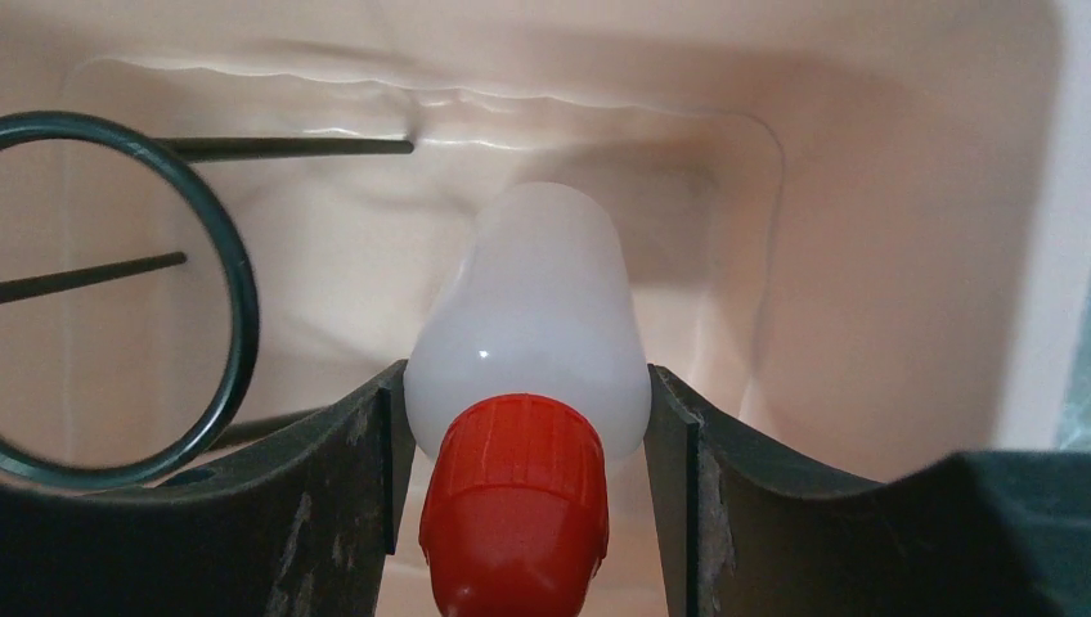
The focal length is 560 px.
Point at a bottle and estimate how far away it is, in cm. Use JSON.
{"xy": [528, 388], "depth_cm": 11.2}
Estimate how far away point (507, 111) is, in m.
0.21
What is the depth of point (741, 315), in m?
0.23
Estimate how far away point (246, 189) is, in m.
0.24
